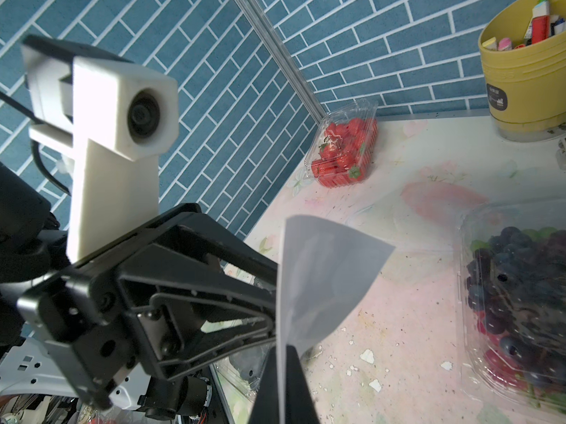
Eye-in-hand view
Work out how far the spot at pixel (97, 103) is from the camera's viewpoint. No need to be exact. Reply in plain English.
About 9 centimetres from the camera.
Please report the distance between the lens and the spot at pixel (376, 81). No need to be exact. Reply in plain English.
Estimated at 60 centimetres.
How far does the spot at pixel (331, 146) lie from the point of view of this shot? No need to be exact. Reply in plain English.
That's 58 centimetres.
